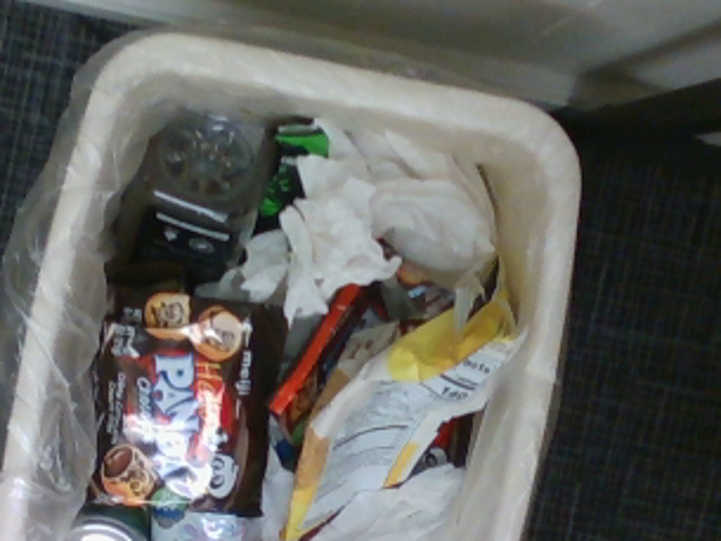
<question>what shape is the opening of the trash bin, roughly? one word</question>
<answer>rectangular</answer>
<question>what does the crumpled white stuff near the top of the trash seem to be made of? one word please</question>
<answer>paper</answer>
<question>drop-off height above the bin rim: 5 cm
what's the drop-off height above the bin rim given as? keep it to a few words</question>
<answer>5 cm</answer>
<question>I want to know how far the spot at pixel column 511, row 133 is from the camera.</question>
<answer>635 mm.</answer>
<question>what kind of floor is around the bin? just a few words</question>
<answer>dark carpet</answer>
